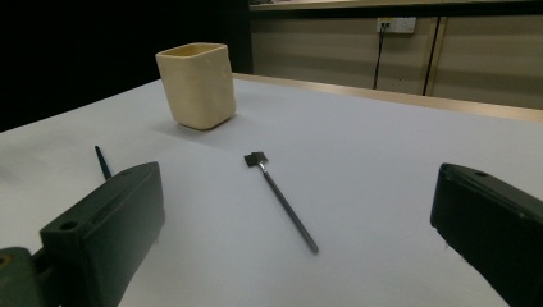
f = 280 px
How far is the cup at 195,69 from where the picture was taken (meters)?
0.365
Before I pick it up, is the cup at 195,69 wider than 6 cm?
yes
